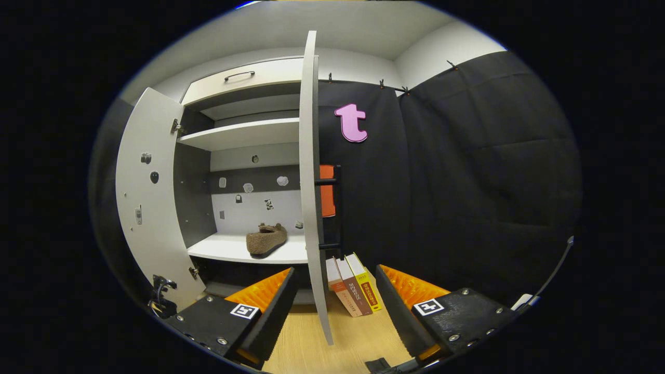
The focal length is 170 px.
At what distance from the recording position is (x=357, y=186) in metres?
0.998

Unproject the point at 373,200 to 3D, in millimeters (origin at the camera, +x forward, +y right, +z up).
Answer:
(1013, 256, -70)

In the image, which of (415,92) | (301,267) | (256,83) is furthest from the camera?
(415,92)

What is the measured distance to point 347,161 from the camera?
3.239 feet

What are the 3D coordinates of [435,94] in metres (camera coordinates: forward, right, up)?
(0.784, 0.693, 0.738)

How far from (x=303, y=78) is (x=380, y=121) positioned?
3.236 feet

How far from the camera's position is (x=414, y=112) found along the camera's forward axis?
1002mm

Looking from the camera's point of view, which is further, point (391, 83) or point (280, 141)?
point (391, 83)

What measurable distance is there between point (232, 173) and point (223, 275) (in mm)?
572

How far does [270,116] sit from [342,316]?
3.562 feet

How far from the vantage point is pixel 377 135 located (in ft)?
3.344

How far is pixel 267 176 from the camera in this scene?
2.405ft

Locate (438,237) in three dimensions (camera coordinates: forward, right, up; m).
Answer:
(0.850, 0.657, -0.326)

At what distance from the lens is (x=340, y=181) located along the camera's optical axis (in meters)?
0.228

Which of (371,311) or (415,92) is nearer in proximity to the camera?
(371,311)

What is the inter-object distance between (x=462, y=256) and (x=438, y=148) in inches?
29.49

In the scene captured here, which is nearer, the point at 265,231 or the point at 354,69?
the point at 265,231

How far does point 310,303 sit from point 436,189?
0.954 m

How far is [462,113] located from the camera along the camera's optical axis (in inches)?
24.55

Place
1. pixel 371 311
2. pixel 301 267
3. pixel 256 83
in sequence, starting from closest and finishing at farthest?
pixel 256 83 → pixel 371 311 → pixel 301 267

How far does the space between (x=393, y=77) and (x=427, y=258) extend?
1697 millimetres

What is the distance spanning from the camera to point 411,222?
3.477ft

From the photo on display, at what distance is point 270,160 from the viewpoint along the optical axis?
0.733 metres
